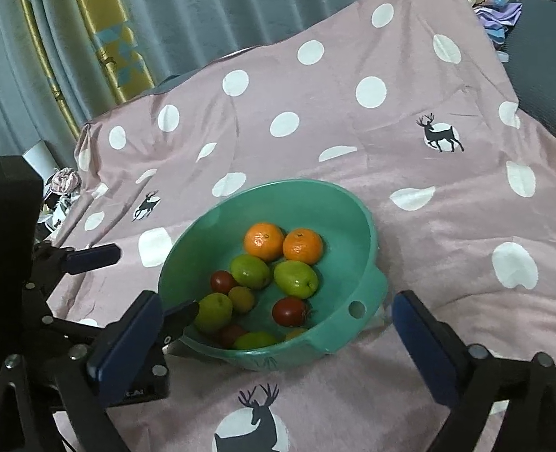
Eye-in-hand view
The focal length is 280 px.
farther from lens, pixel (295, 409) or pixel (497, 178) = Pixel (497, 178)
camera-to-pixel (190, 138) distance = 66.6 cm
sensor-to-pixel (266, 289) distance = 29.6 cm
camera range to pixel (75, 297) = 37.4 cm
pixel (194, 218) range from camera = 45.2 cm
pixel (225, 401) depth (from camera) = 20.8 cm
